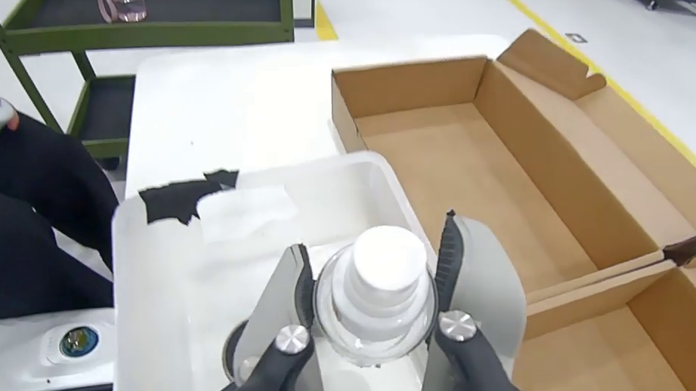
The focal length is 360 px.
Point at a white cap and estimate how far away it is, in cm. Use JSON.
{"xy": [381, 281], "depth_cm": 9.6}
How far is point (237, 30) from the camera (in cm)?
85.0
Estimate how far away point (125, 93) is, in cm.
116.5
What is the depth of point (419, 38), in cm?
59.3
